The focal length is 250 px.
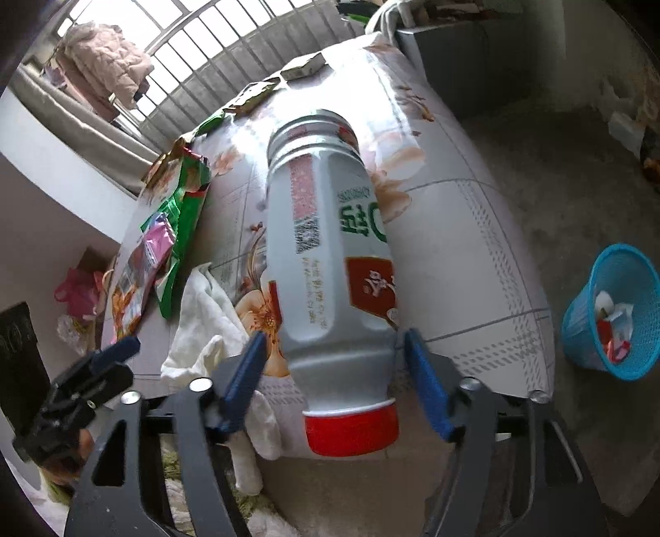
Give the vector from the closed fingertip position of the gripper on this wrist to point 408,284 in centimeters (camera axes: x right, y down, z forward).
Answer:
(4.7, -2.9, 3.4)

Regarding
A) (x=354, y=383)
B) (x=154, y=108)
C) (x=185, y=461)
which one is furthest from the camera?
(x=154, y=108)

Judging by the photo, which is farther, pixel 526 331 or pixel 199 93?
pixel 199 93

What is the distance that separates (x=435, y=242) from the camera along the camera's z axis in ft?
0.535

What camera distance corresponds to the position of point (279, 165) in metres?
0.126

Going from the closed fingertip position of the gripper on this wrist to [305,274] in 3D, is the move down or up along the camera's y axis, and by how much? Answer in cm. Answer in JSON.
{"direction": "up", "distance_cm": 3.6}

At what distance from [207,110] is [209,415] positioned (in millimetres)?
2470

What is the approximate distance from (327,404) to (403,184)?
0.162m

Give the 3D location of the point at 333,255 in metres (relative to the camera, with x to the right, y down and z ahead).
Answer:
(0.000, -0.007, 0.102)

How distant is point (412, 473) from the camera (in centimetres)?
11.3

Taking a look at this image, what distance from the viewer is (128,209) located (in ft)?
3.263

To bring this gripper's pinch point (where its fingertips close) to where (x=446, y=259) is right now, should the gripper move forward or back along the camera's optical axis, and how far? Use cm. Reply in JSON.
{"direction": "forward", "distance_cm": 2.9}

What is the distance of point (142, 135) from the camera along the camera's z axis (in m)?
1.632

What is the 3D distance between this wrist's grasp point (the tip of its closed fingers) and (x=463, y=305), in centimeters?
8.3

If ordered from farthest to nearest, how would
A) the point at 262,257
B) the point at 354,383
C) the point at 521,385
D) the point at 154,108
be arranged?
the point at 154,108
the point at 262,257
the point at 521,385
the point at 354,383

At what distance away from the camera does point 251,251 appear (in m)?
0.214

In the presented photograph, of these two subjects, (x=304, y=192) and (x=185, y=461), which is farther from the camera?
(x=304, y=192)

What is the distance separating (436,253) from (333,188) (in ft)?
0.286

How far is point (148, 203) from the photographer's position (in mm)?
463

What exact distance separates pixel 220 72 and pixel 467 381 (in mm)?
2384

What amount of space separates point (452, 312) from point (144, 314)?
33.9 cm

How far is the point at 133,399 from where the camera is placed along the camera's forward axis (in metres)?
0.061

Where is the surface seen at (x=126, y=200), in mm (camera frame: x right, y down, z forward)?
(-1125, -390, 992)

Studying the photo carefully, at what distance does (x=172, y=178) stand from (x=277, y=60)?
6.033ft

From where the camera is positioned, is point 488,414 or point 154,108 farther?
point 154,108

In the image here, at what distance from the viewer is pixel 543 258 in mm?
533

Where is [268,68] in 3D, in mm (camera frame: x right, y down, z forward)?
(-536, -1652, 1534)
